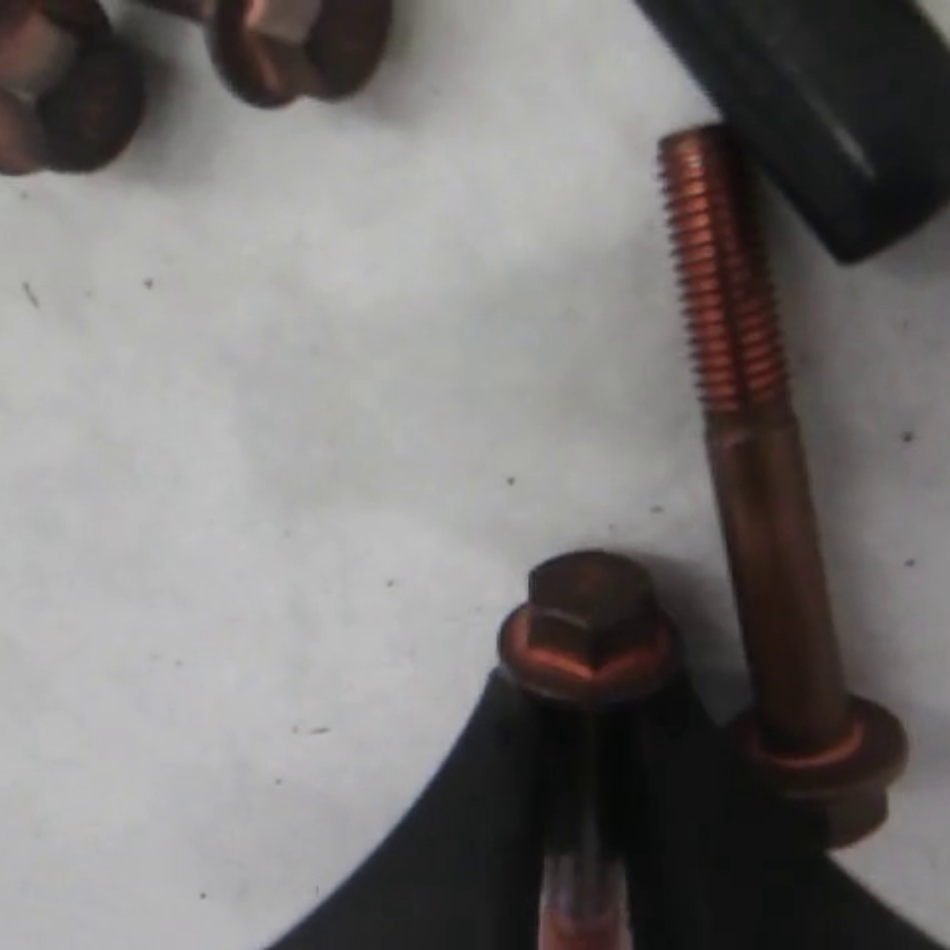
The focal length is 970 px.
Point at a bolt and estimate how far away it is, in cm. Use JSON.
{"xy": [830, 747], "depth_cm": 9.9}
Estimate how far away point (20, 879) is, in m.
0.146
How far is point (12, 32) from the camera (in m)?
0.091
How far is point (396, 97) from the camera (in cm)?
10.2
